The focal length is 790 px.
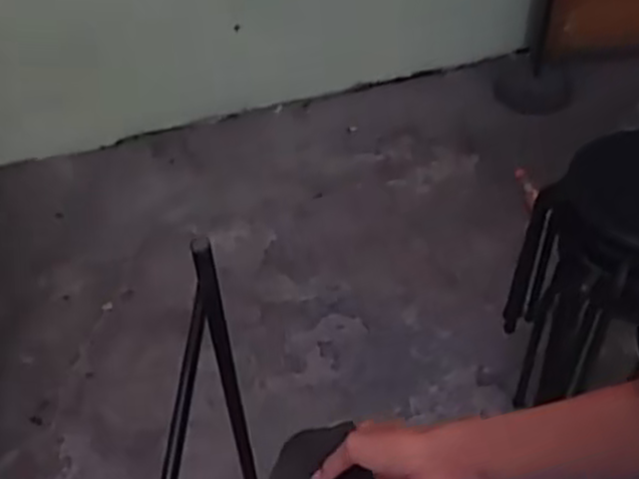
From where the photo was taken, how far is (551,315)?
167.8cm

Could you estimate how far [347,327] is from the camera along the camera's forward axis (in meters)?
1.964

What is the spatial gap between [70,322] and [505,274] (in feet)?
3.763

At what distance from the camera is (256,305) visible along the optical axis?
2020 mm

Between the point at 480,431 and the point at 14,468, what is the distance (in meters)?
1.366

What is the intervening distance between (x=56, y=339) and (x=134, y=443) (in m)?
0.372

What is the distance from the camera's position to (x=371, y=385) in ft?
6.124

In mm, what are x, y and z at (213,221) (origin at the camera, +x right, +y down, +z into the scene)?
(-311, -53, 2290)

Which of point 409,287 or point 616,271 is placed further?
point 409,287

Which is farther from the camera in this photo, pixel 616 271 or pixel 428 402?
pixel 428 402

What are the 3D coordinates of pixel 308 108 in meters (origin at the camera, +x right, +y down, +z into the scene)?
(-0.039, -0.455, 2.733)

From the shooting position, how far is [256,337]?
1.974m

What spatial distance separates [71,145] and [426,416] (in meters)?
1.476

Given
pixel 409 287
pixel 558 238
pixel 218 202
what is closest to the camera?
pixel 558 238

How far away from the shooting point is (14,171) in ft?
7.630

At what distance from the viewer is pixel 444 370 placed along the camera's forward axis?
191.3cm

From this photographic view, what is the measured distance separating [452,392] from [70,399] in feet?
2.933

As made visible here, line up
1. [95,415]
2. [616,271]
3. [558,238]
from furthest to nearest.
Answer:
[95,415] → [558,238] → [616,271]

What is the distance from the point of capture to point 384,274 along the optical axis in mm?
2088

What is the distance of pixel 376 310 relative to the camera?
201.5cm

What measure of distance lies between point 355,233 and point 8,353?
957 mm

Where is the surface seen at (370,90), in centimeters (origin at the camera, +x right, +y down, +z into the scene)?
(18.4, -53.6, 283.4)

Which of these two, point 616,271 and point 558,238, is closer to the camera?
point 616,271
